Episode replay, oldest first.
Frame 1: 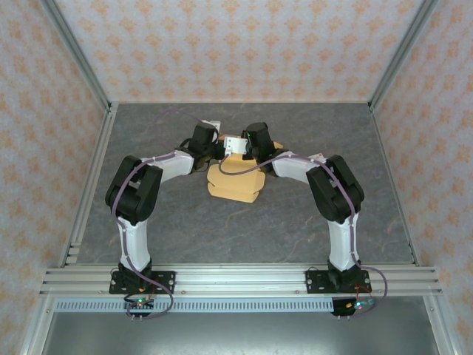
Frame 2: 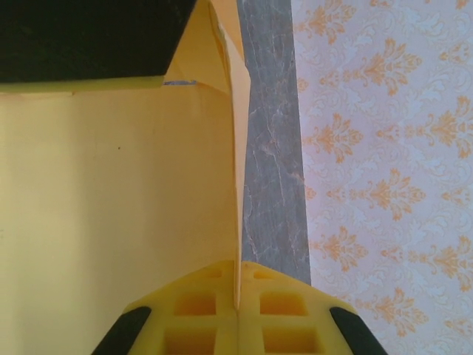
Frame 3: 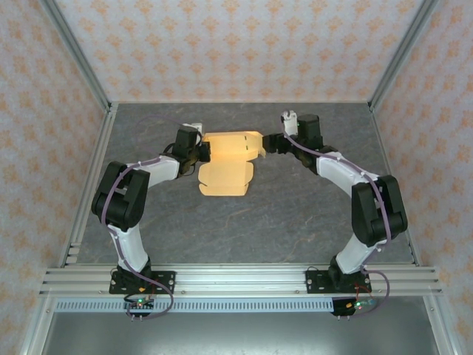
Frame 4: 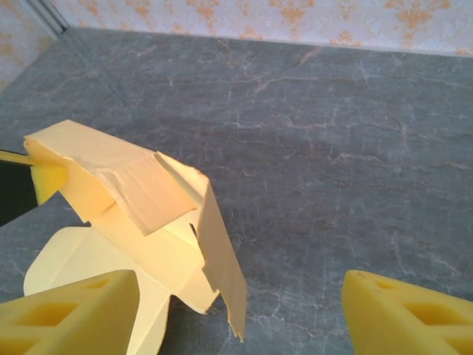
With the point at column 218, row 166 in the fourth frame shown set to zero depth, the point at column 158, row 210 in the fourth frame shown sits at -6.2 in.
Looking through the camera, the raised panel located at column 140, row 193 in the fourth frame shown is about 6.0 in away.
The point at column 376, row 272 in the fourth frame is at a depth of 8.5 in.
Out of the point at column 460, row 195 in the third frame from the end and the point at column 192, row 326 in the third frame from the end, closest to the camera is the point at column 192, row 326 in the third frame from the end.
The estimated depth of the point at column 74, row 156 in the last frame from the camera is 7.1 in.
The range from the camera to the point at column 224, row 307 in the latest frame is 9.2 in.
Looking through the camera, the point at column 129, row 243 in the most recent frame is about 10.3 in away.
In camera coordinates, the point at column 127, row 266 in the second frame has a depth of 5.5 in.
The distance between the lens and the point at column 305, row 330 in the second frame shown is 2.3 in.
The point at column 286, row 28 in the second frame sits 13.0 in from the camera.
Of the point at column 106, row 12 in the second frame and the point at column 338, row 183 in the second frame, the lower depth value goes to the point at column 106, row 12 in the second frame.
